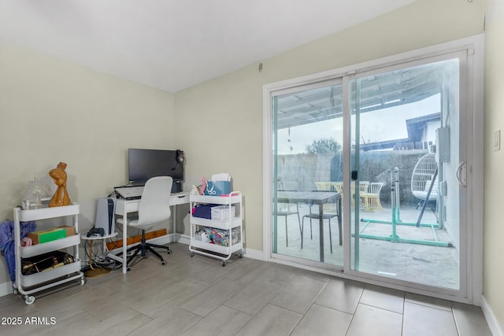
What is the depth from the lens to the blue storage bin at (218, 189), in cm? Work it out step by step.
Edges: (204, 189), (232, 189)
Real size across the line of sight ≈ 33.2 cm
Size in pixels = 232 − 204 = 28 px
Focal length ≈ 250 px
Depth = focal length × real size / size in pixels = 250 × 33.2 / 28 = 296.4 cm
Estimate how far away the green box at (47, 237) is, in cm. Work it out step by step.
Edges: (27, 236), (66, 230)
Real size across the line of sight ≈ 34.7 cm
Size in pixels = √((66 − 27)² + (236 − 230)²) = 39 px
Depth = focal length × real size / size in pixels = 250 × 34.7 / 39 = 222.4 cm
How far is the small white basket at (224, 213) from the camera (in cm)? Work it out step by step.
Edges: (211, 213), (235, 213)
Real size across the line of sight ≈ 28.2 cm
Size in pixels = 235 − 211 = 24 px
Depth = focal length × real size / size in pixels = 250 × 28.2 / 24 = 293.8 cm
